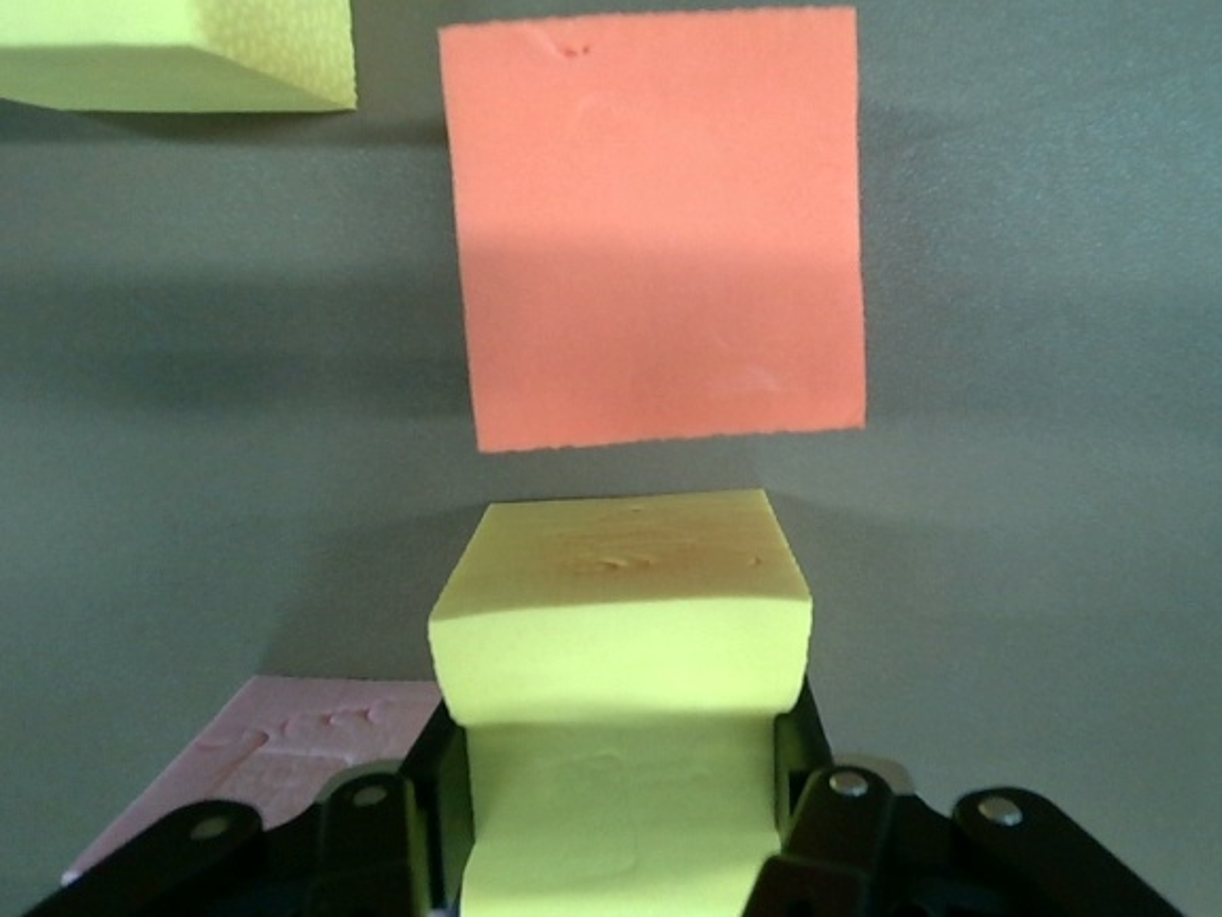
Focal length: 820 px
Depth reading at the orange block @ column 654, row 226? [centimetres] about 11.8 cm
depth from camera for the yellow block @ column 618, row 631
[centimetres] about 12.8 cm
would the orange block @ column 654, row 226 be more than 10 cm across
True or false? false
